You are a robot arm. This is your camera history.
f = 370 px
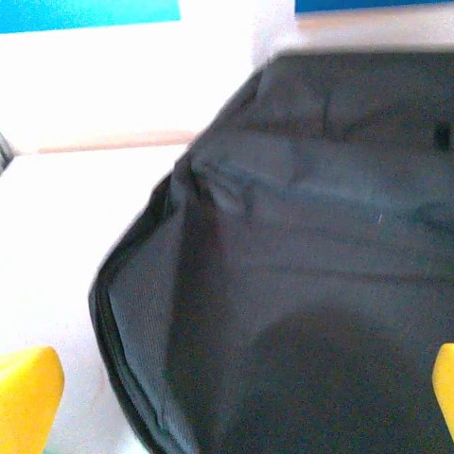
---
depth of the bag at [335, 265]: The range from the camera to the bag at [335, 265] is 24.5 cm.
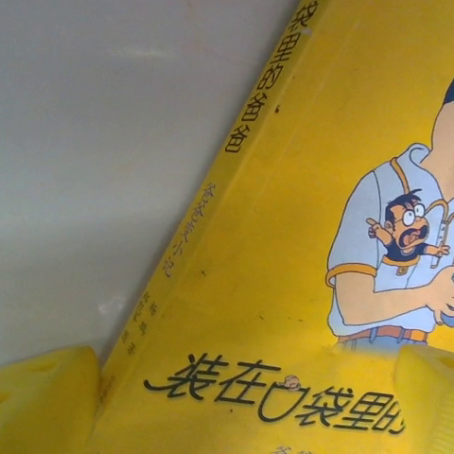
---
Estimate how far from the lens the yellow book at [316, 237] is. The camera sees the yellow book at [316, 237] at a depth of 9.3 cm.
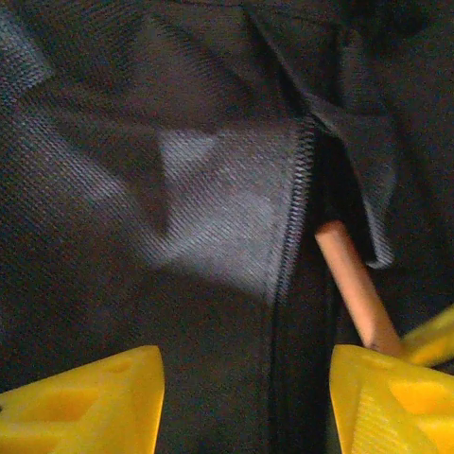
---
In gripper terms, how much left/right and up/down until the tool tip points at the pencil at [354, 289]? The end effector points straight at the pencil at [354, 289] after shifting 3.5 cm to the right and 0.1 cm up.
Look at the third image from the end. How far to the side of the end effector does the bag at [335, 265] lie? The left/right gap between the gripper fingers and the bag at [335, 265] measures 6.0 cm to the right.
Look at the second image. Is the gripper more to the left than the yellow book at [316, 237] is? Yes.
